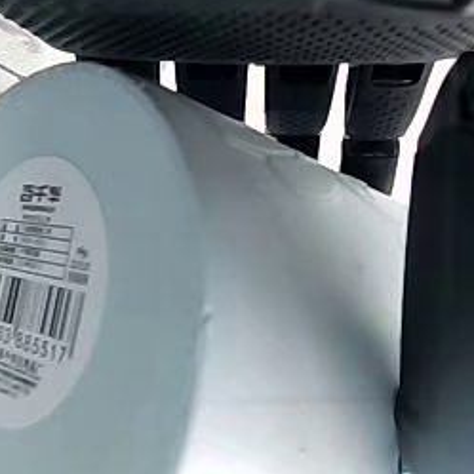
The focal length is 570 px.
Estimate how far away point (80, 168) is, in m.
0.070
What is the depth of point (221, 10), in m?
0.064
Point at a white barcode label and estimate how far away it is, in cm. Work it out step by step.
Pixel: (35, 267)
Opposite edges: (18, 427), (44, 158)
Size in pixels = √((44 − 18)² + (427 − 158)²) = 270 px
True size ≈ 3.4 cm
Depth = focal length × true size / size in pixels = 570 × 3.4 / 270 = 7.2 cm
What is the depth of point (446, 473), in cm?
6.1
